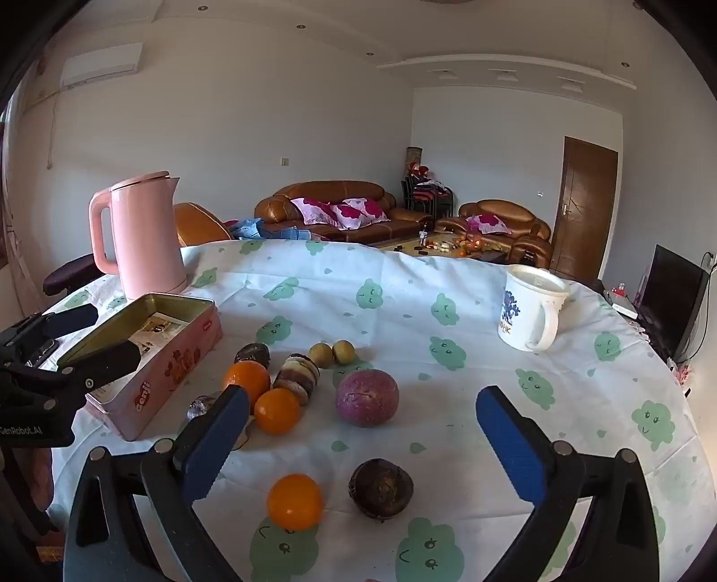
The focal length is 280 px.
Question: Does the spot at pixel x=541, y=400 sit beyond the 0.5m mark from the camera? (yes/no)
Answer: No

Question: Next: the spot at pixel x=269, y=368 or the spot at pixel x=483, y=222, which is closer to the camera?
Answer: The spot at pixel x=269, y=368

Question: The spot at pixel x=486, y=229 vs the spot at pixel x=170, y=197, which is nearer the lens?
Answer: The spot at pixel x=170, y=197

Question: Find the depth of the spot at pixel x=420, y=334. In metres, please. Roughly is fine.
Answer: 0.35m

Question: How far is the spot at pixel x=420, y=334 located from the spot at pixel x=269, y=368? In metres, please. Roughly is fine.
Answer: 0.19m

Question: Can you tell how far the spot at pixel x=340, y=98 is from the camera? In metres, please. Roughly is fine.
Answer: 2.82m

